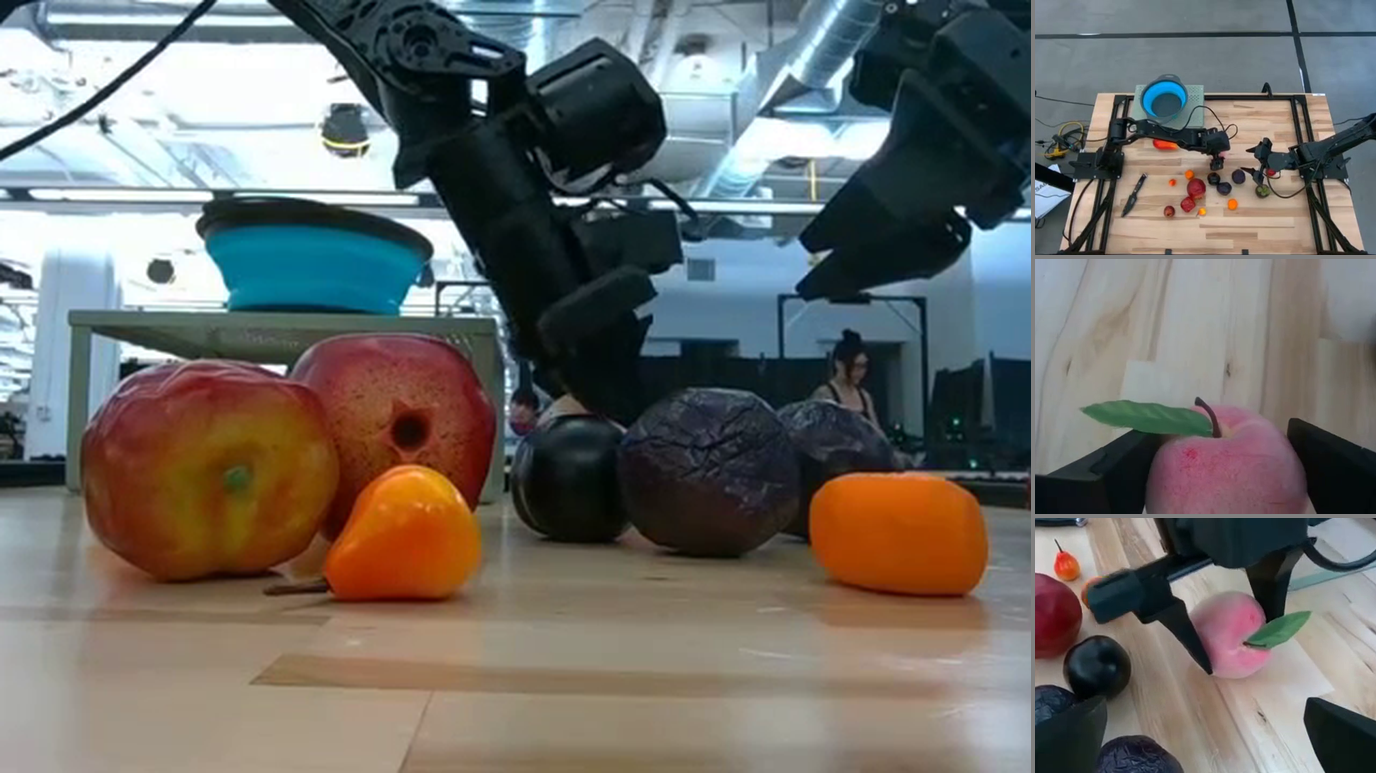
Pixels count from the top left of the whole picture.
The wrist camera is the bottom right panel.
Prompt: Distance of the peach at pixel column 1228, row 635 from the gripper fingertips?
(A) 5.9 centimeters (B) 11.9 centimeters
Response: (B)

